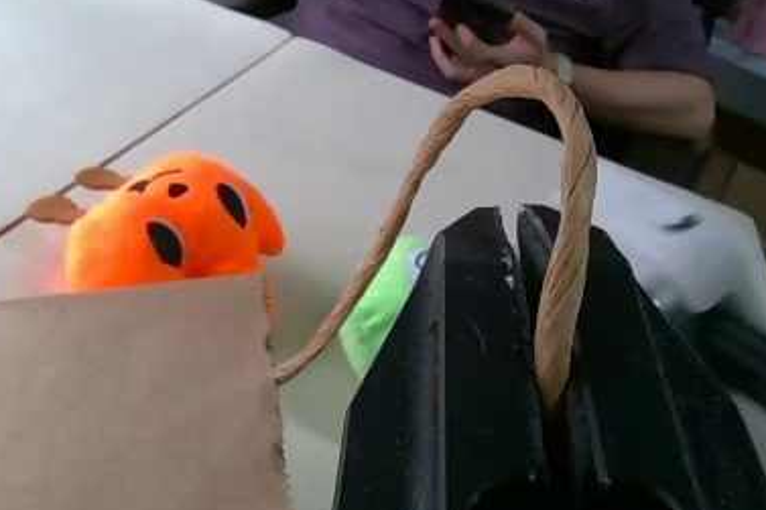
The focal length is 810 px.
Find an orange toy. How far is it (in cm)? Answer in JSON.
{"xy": [175, 220], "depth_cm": 31.5}
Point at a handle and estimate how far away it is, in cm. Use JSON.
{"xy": [573, 214], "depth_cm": 7.3}
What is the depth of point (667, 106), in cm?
96.2
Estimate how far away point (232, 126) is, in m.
0.495
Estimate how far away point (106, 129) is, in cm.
43.9
